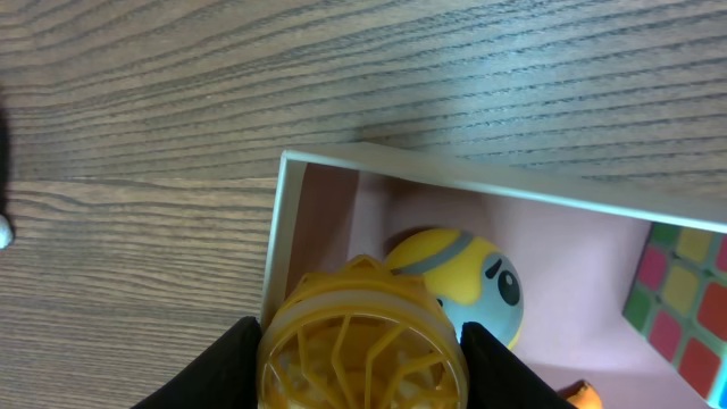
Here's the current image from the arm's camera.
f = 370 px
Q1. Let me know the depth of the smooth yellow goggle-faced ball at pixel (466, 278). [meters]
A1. 0.134 m from the camera.

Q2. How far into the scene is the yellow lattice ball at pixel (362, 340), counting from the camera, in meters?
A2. That's 0.079 m.

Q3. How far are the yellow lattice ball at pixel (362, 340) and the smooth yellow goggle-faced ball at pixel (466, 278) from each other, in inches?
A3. Roughly 2.6 in.

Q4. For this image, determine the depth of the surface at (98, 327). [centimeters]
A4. Depth: 21.8 cm.

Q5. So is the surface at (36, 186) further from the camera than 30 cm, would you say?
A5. no

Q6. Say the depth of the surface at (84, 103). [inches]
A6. Somewhere near 7.6 in.

